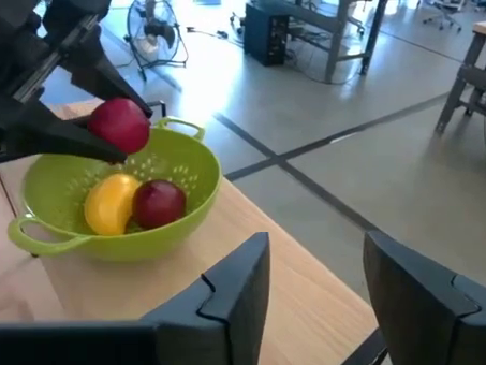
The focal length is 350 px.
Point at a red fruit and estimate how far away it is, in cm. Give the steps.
Position in the image: (161, 202)
Endpoints: (133, 201), (184, 208)
Span in the image = √((184 − 133)² + (208 − 201)²) = 51 px
True span ≈ 4.3 cm
Depth = focal length × true span ÷ span in the image = 350 × 4.3 ÷ 51 = 29.5 cm
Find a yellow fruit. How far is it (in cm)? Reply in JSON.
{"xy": [112, 204], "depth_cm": 29.8}
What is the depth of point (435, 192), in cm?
222.5
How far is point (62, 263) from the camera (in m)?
0.294
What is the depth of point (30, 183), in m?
0.268
